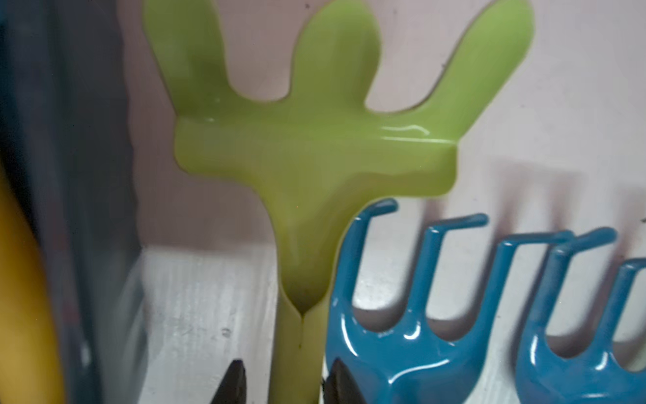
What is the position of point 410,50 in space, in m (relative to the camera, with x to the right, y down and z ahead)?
(0.030, -0.050, 0.119)

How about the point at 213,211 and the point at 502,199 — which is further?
the point at 502,199

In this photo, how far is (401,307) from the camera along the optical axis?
5.70 inches

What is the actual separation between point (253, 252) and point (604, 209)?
145 mm

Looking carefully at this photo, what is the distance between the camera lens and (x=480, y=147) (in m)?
0.13

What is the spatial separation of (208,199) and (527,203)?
12.6 cm

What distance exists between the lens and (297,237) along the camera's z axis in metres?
0.09

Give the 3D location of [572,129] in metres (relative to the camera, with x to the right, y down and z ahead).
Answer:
(0.095, -0.026, 0.139)

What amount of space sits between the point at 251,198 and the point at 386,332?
0.08 meters

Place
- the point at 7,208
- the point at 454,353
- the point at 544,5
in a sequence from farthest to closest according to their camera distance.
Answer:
the point at 454,353 → the point at 544,5 → the point at 7,208

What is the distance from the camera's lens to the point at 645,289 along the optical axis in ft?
0.55

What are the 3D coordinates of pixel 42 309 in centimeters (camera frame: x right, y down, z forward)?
(-8.8, 3.2, 9.4)

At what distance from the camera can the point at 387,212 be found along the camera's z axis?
0.13 meters

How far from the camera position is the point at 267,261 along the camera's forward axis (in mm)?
127

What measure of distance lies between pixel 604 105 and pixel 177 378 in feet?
0.64

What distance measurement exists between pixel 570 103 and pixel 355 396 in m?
0.13

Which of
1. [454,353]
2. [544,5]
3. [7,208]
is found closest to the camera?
[7,208]

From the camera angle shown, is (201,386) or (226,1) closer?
(226,1)

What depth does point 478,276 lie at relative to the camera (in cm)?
14.8

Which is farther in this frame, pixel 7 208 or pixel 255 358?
pixel 255 358

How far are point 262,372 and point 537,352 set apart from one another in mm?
121

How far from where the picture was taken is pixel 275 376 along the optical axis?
0.276 ft

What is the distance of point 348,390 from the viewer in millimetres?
82
